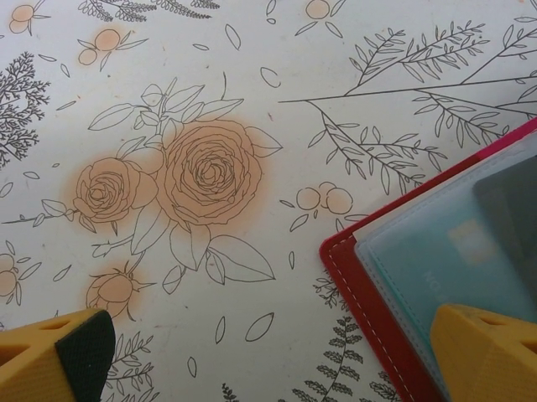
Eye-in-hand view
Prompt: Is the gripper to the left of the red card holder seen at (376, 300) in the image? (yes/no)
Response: yes

